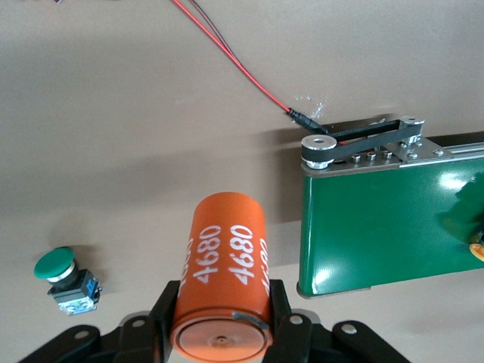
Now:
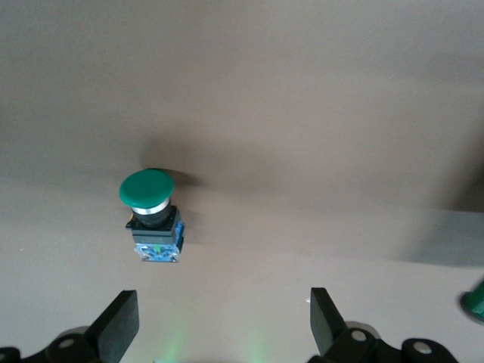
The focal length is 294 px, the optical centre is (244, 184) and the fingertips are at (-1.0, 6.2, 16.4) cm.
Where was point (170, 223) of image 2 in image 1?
[80, 282]
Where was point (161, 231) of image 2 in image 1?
[73, 290]
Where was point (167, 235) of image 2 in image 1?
[78, 291]
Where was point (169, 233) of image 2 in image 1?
[79, 289]
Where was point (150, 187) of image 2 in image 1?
[55, 261]
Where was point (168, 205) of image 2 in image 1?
[74, 270]
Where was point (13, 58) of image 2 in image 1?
out of view
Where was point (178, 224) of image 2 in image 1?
[88, 282]
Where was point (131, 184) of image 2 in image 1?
[41, 263]
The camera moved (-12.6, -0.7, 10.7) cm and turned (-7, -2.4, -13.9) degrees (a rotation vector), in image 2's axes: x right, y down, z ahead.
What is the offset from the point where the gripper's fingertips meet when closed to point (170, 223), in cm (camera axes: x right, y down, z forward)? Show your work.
In image 1: (80, 282)
Lens distortion: small
Corrected for the turn = (80, 282) rotated by (7, 2.4, 13.9) degrees = (86, 204)
Parallax in x = 86 − 170 = -84 px
Pixels from centre = 86 − 244 = -158 px
Depth = (focal length × move right − pixels from centre × move ahead) / parallax = (294 × (-12.6) − (-158) × 10.7) / (-84) = (-3704.4 − (-1690.6)) / (-84) = -2013.8 / (-84) = 24.0 cm
Right of the camera = (x − centre x) × depth / focal length = (170 − 244) × 24.0 / 294 = -6.0 cm
Down from the camera = (y − centre y) × depth / focal length = (223 − 184) × 24.0 / 294 = 3.2 cm
Offset = (right, down, depth) − fingertips = (-6.0, 3.2, 24.0) − (-1.0, 6.2, 16.4) = (-5.0, -3.0, 7.6) cm
If I closed now, would that point be between the fingertips? no
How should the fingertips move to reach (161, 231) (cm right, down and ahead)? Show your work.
In image 1: (73, 290)
Lens distortion: small
Corrected for the turn = (73, 290) rotated by (7, 2.4, 13.9) degrees = (78, 209)
Parallax in x = 78 − 161 = -83 px
Pixels from centre = 78 − 244 = -166 px
Depth = (focal length × move right − pixels from centre × move ahead) / parallax = (294 × (-12.6) − (-166) × 10.7) / (-83) = (-3704.4 − (-1776.2)) / (-83) = -1928.2 / (-83) = 23.2 cm
Right of the camera = (x − centre x) × depth / focal length = (161 − 244) × 23.2 / 294 = -6.5 cm
Down from the camera = (y − centre y) × depth / focal length = (231 − 184) × 23.2 / 294 = 3.7 cm
Offset = (right, down, depth) − fingertips = (-6.5, 3.7, 23.2) − (-1.0, 6.2, 16.4) = (-5.5, -2.5, 6.8) cm
If I closed now, would that point be between the fingertips? no
